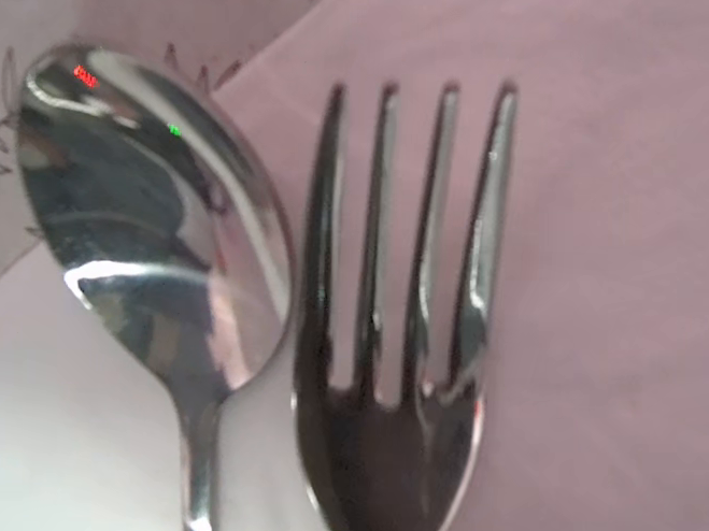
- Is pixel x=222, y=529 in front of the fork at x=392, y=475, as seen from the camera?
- No.
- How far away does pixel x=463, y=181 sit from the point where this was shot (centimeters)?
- 8.2 centimeters.
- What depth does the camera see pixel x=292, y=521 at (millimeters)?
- 107 millimeters.
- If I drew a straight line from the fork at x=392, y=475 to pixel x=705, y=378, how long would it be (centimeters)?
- 3.8 centimeters.
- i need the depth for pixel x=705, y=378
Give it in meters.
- 0.080 meters.
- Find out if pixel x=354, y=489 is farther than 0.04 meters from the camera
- Yes.
